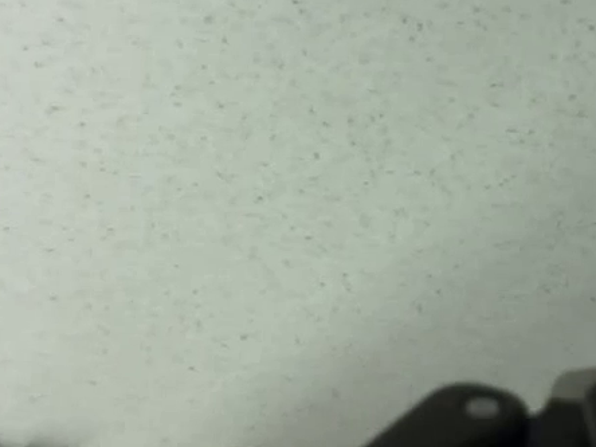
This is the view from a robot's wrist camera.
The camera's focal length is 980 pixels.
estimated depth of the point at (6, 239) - 17.5 inches
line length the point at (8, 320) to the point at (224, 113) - 7.2 inches
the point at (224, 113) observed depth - 14.4 inches
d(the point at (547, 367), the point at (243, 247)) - 5.9 inches
